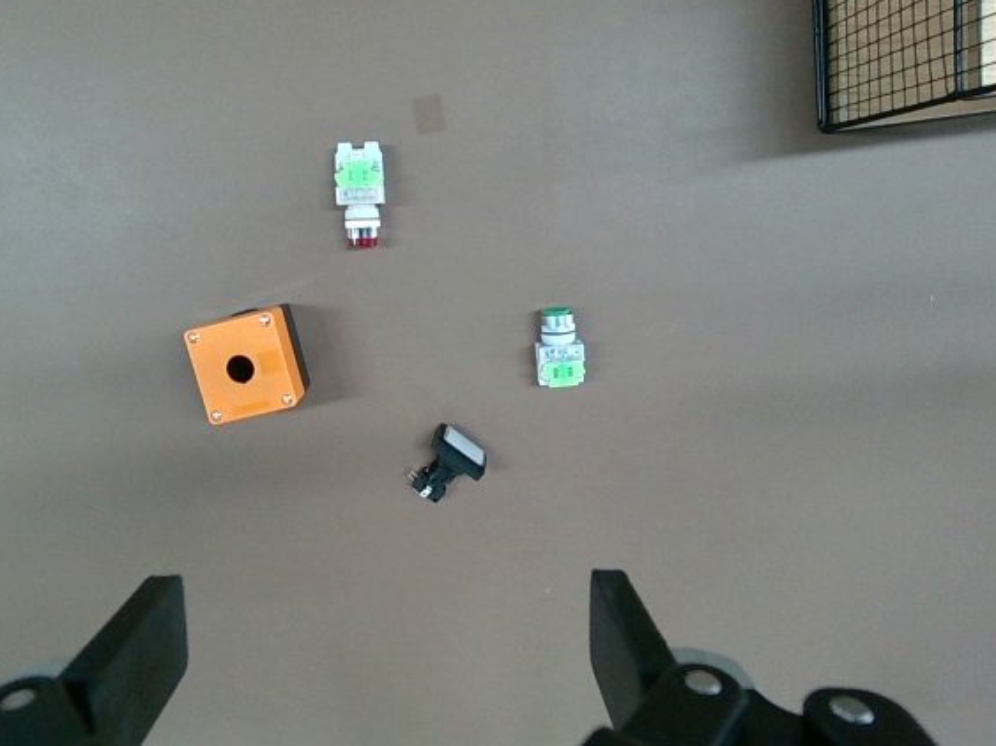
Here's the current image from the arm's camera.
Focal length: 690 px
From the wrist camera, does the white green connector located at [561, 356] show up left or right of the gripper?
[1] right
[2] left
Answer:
[1] right
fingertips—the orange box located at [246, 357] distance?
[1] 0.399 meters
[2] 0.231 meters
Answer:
[1] 0.399 meters
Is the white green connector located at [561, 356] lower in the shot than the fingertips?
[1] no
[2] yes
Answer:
[1] no
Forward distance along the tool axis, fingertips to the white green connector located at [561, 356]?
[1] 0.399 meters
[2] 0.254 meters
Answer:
[1] 0.399 meters
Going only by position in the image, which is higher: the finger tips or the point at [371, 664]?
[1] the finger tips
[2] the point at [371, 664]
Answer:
[1] the finger tips
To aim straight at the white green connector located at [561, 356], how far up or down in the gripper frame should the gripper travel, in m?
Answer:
0.005 meters up
